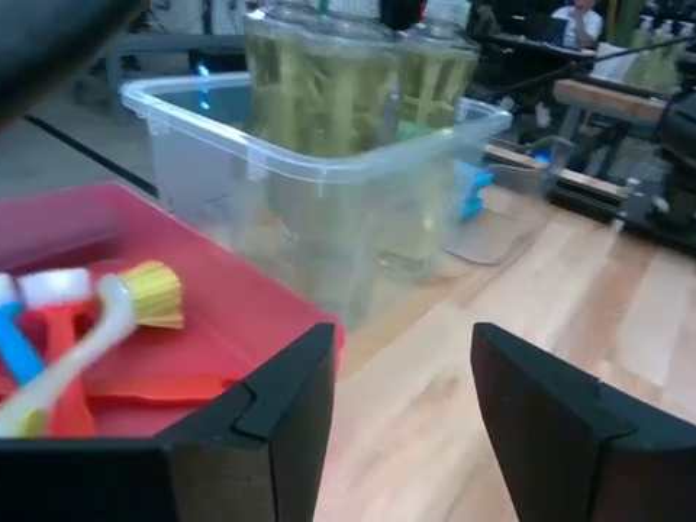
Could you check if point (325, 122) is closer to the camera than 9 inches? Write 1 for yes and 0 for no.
0
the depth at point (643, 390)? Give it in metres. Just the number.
0.341
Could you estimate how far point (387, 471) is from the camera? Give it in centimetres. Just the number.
26.1
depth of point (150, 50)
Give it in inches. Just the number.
129.2
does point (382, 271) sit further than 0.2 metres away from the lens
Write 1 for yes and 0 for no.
1
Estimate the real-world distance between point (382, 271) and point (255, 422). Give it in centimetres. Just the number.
29.1
